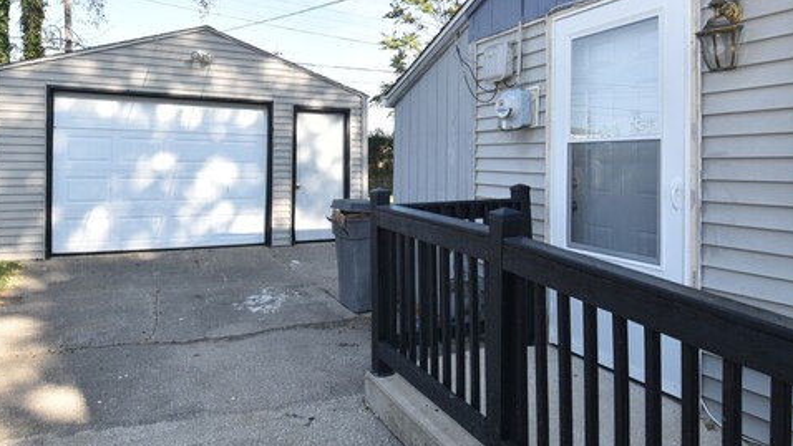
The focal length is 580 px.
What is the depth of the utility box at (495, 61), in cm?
398.6
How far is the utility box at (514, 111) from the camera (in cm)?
378.1
